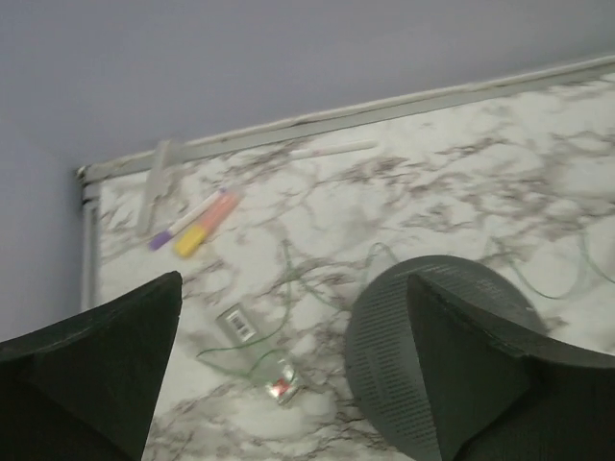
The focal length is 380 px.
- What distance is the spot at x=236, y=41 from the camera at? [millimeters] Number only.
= 432
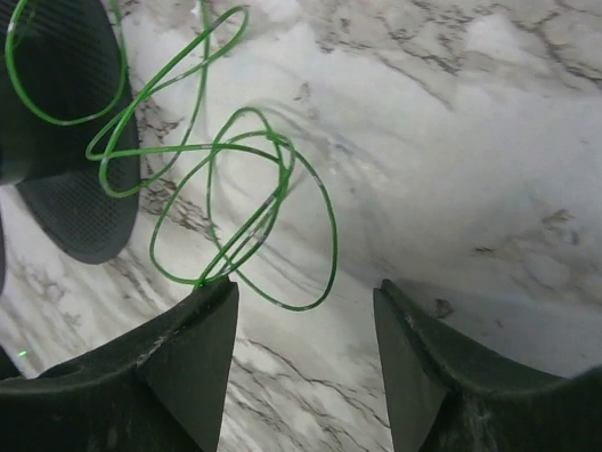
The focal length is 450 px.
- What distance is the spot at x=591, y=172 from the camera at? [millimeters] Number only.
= 101
